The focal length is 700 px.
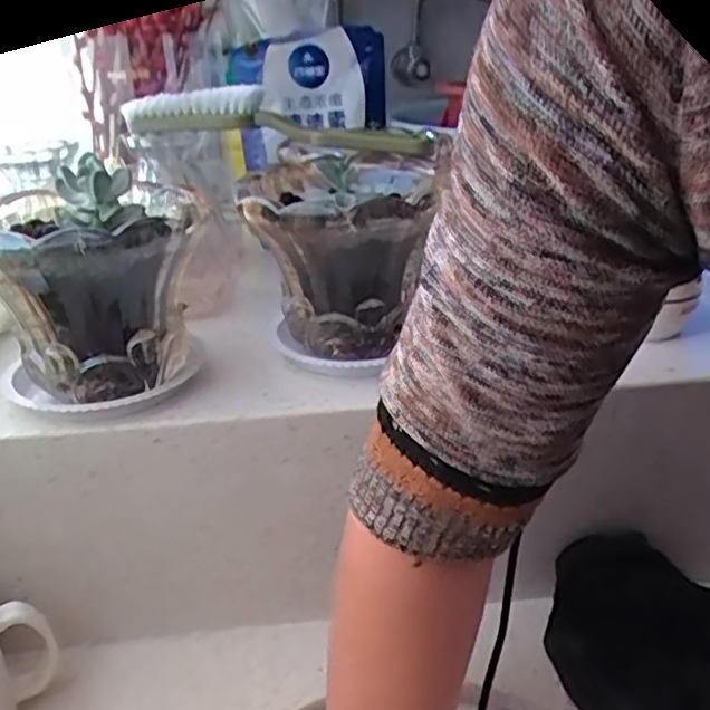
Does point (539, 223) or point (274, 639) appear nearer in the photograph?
point (539, 223)

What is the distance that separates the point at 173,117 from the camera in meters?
0.541

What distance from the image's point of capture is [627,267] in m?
0.247

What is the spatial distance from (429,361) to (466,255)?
0.055m

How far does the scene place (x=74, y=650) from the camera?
0.514 metres

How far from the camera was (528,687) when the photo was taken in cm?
47.5

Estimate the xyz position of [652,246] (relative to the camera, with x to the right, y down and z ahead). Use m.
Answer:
(0.104, -0.038, 0.245)

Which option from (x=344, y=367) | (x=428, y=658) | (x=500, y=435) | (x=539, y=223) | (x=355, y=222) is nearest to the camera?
(x=539, y=223)

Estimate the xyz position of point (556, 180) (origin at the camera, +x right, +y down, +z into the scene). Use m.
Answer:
(0.067, -0.059, 0.234)

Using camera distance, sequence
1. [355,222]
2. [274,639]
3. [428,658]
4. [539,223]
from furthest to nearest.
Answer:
1. [274,639]
2. [355,222]
3. [428,658]
4. [539,223]

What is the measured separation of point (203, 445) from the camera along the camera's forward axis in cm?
45.3

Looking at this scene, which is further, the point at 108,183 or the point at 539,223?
the point at 108,183

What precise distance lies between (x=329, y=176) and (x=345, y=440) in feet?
0.614

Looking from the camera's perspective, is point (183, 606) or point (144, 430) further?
point (183, 606)

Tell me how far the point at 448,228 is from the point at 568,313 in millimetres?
61

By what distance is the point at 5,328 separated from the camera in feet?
1.924

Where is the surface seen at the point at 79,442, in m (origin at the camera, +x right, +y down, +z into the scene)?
(-0.175, 0.056, 0.445)

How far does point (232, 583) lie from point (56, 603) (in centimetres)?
12.5

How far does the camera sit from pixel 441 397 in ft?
1.012

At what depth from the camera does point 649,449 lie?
493 mm

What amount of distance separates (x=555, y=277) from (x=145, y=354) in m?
0.277

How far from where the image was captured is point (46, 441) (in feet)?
1.452

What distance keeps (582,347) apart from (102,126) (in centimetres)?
53.9
